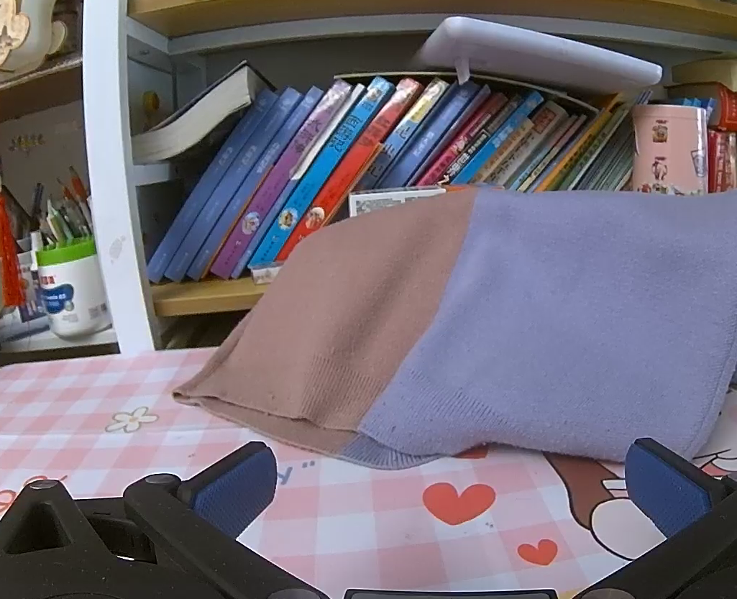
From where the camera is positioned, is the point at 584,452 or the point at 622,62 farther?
the point at 622,62

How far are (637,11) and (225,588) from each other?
0.599 m

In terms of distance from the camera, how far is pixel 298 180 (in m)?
0.527

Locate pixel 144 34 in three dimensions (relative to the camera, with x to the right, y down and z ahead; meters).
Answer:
(-0.234, -0.261, 0.460)

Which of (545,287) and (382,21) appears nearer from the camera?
(545,287)

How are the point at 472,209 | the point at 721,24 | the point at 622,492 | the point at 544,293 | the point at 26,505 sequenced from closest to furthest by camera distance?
the point at 26,505 → the point at 622,492 → the point at 544,293 → the point at 472,209 → the point at 721,24

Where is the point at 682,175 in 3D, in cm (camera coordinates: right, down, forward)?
(30.2, -12.5, 45.1)

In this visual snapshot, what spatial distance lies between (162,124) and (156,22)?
0.363ft

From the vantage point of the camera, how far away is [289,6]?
1.549ft

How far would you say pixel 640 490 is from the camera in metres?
0.116

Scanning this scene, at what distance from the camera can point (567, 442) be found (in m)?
0.242

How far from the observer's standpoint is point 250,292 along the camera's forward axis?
1.634 feet

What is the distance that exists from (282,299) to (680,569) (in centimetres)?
36.1

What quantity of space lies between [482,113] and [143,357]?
1.321ft

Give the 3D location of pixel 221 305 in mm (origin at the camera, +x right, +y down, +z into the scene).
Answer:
(-139, 5, 495)

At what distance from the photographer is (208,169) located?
52.8 cm

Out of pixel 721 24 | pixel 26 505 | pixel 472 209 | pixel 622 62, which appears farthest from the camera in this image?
pixel 721 24

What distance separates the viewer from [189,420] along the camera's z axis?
1.112 ft

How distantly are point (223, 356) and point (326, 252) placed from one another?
0.115 m

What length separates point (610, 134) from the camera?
518 millimetres

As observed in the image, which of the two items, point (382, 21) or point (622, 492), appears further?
point (382, 21)

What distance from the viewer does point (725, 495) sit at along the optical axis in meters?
0.082

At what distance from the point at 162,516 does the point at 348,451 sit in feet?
0.683
